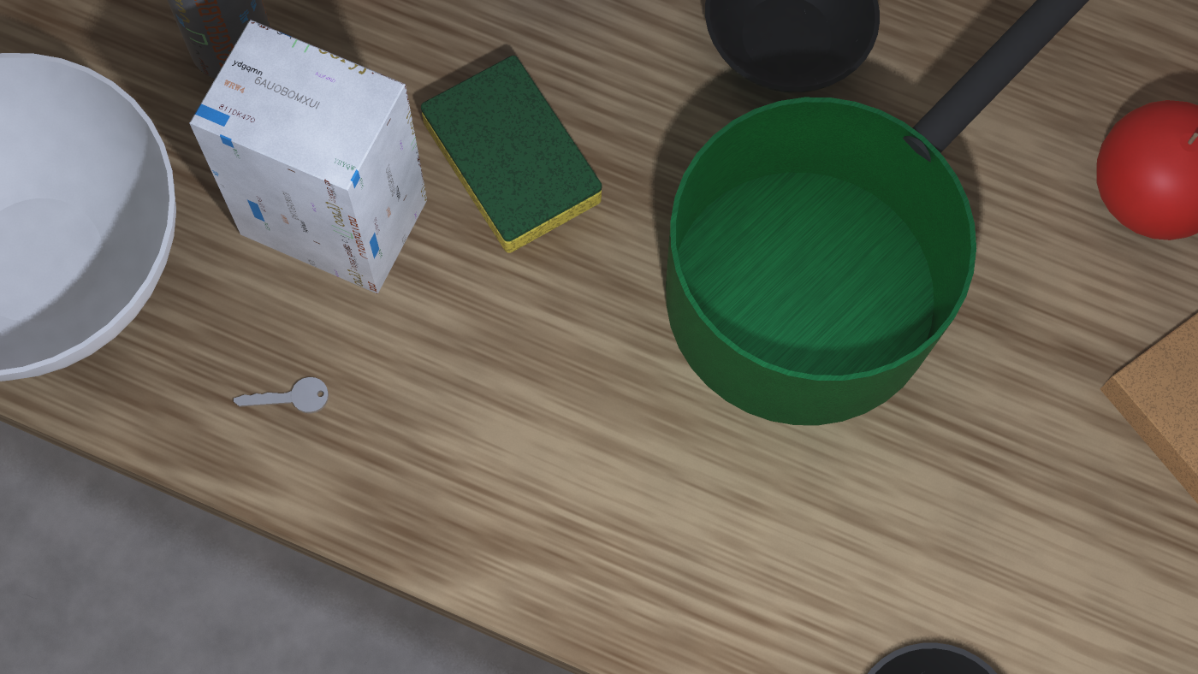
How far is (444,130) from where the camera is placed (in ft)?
3.50

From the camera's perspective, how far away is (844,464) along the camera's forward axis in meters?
1.03

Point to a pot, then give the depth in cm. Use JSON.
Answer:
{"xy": [831, 243], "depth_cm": 106.8}

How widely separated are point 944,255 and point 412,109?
1.115 feet

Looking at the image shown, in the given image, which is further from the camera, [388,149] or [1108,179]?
[1108,179]

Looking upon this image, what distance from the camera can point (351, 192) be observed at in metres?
0.92

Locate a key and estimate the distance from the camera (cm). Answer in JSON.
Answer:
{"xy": [297, 396], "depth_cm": 103.1}

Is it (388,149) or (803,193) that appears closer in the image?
(388,149)

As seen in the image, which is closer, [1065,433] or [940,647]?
[940,647]

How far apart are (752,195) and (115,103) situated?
384mm

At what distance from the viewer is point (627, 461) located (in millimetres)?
1025

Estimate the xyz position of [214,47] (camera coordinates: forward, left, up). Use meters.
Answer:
(1.055, 0.231, 0.174)

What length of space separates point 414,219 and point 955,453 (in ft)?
1.16

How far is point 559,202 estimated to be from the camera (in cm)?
105.1

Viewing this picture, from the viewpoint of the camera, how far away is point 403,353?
1.04m

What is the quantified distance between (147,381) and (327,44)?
0.24 metres

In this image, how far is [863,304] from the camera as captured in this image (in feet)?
3.46

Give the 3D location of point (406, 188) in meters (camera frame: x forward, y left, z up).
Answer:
(1.020, 0.112, 0.086)

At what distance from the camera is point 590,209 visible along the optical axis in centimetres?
107.7
